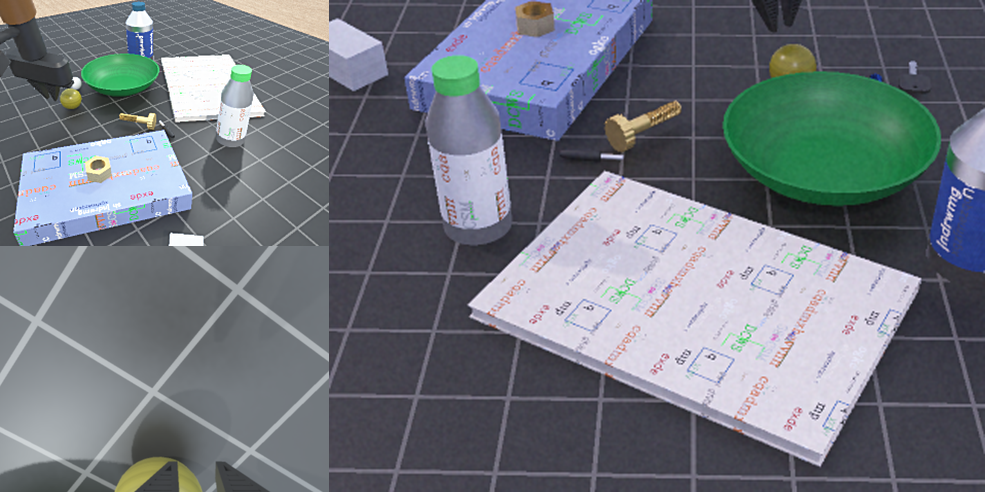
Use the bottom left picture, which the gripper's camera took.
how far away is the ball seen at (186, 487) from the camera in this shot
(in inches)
Close to 6.4 in.
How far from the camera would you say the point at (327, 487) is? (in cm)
It's 19.9 cm away.
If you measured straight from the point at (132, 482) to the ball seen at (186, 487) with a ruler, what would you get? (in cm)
About 2.2 cm.
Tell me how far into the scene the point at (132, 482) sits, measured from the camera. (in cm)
It's 16.4 cm away.
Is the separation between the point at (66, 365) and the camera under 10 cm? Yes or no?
no
